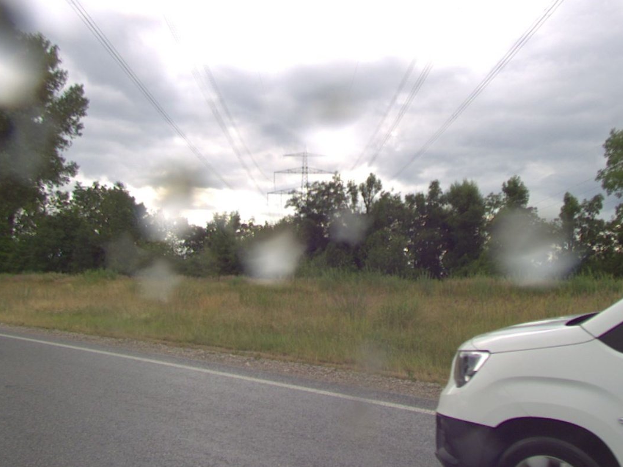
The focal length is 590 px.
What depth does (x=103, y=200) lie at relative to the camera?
199 feet

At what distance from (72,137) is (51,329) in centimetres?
7093

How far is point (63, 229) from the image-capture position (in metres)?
63.8

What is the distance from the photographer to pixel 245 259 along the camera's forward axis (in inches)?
1928

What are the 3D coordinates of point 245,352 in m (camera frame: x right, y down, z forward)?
(-1.26, 2.20, 11.13)

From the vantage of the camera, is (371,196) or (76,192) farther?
(76,192)

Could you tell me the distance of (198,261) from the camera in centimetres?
5341

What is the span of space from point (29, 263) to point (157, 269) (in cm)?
1817

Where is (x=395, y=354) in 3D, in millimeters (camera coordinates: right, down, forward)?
(1460, 2073, 10226)

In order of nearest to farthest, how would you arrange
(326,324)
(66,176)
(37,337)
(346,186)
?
(37,337) → (326,324) → (346,186) → (66,176)

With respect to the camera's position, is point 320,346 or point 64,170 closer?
point 320,346

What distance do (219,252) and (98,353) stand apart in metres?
40.7

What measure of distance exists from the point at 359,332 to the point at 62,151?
73.7m

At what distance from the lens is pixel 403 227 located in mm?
52013

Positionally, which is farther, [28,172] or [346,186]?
[28,172]

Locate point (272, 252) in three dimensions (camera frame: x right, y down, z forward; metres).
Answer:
(-4.04, 1.90, 59.72)

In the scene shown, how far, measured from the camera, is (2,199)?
67960 mm

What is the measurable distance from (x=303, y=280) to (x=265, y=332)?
1120 inches

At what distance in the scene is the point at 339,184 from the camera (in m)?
55.2

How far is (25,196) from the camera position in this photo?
245 ft

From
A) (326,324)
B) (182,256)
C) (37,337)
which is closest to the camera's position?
(37,337)

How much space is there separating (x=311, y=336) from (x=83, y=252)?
175 feet

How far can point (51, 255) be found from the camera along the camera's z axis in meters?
61.9
